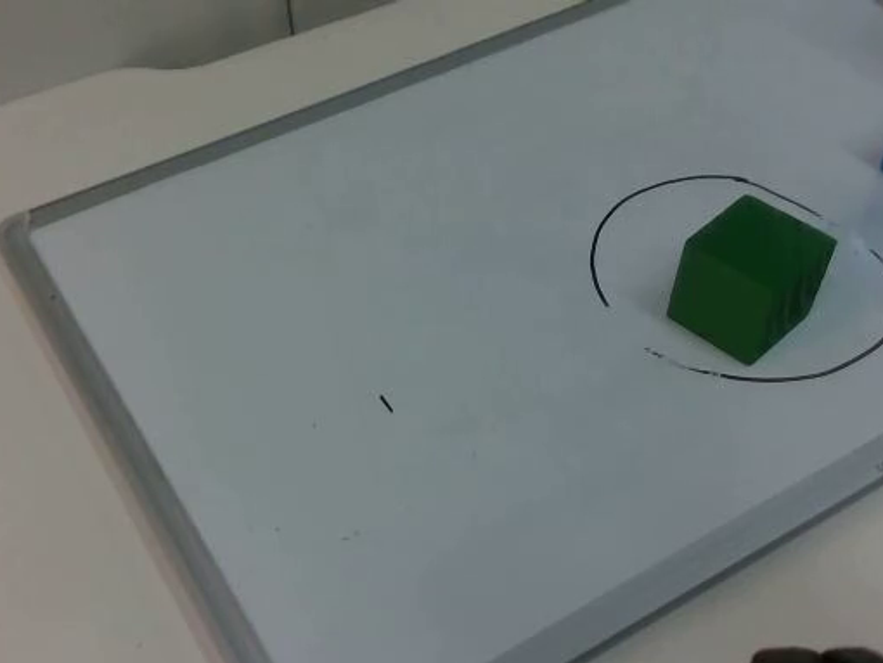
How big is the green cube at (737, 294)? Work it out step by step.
True span ~ 6.9 cm
Edge pixels: (711, 344), (782, 211)
Span in the image = sqrt((782 - 711)**2 + (344 - 211)**2) = 151 px
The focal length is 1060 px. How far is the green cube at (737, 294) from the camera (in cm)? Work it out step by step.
Depth = focal length * true span / span in the image = 1060 * 6.9 / 151 = 48.4 cm
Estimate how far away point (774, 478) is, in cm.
46.9
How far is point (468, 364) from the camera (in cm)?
52.0
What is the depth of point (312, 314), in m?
0.548
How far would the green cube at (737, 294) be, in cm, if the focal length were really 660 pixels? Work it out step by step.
Depth = focal length * true span / span in the image = 660 * 6.9 / 151 = 30.2 cm
